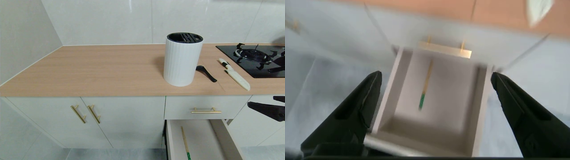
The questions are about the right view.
[request] Could you estimate how much farther the spot at column 311, row 97 is from the camera than the spot at column 546, row 80 (m)?
[reply] 0.671 metres
[request] Which is closer to the camera if you compare the spot at column 391, row 49 and the drawer located at column 418, row 136?
[reply] the spot at column 391, row 49
[request] How far off is the spot at column 311, row 97 from the spot at column 391, row 49 (m)?
[reply] 0.993 metres
